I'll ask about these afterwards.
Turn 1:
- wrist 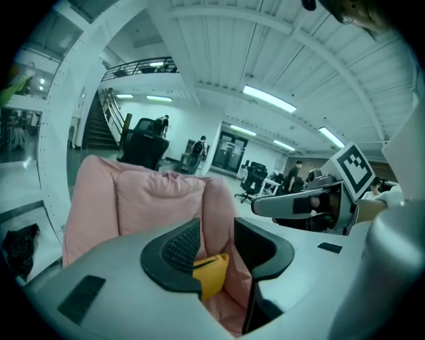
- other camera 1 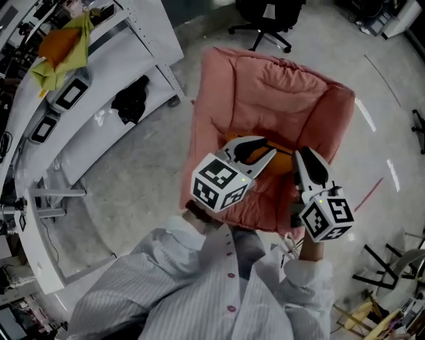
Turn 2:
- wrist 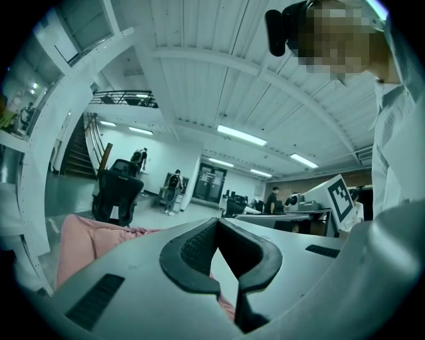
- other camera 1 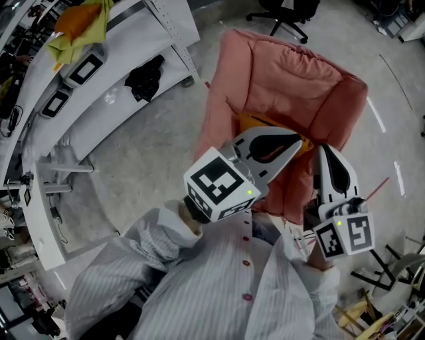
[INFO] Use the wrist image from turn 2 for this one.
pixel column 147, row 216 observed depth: 6.8 feet
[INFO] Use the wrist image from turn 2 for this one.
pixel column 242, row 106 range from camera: 6.1 feet
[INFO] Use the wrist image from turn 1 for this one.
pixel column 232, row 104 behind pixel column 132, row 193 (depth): 9.1 feet
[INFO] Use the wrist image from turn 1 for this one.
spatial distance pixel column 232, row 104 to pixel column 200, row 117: 4.1 feet
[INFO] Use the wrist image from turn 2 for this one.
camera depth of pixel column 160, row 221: 6.8 feet
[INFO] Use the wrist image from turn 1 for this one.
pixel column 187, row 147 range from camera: 11.8 feet
